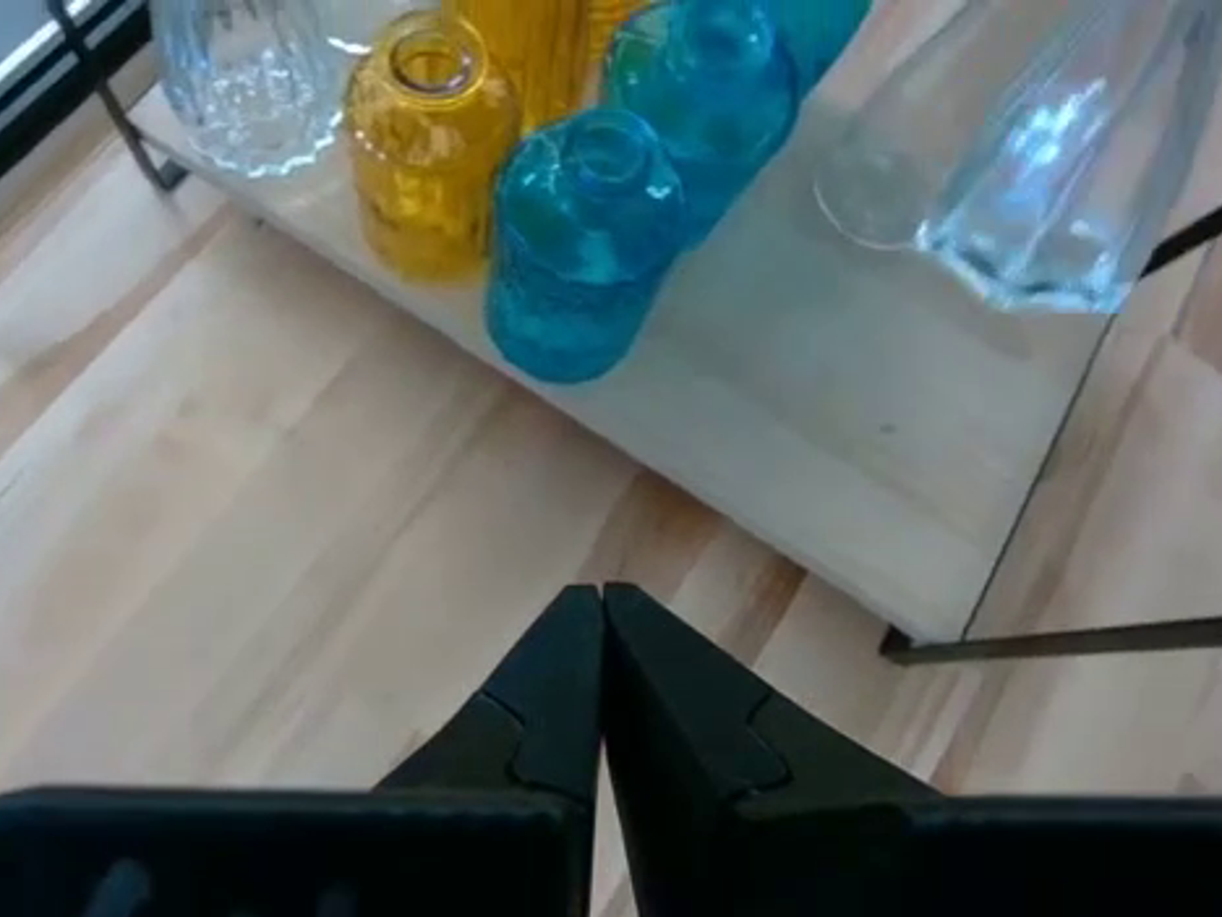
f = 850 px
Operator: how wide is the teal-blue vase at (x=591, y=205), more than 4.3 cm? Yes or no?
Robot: Yes
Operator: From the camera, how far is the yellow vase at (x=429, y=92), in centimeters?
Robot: Approx. 26.1 cm
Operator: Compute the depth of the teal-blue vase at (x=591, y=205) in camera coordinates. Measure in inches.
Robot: Approx. 9.9 in
